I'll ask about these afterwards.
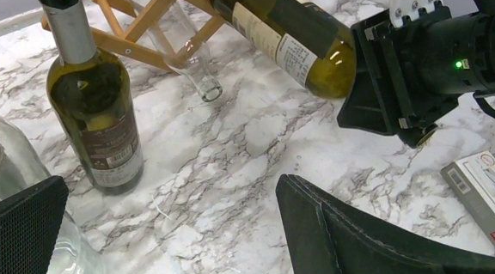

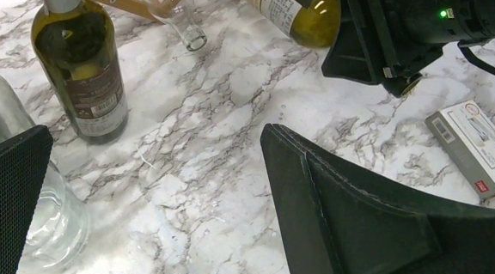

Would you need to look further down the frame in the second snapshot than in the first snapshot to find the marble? no
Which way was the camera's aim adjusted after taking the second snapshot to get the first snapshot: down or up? up
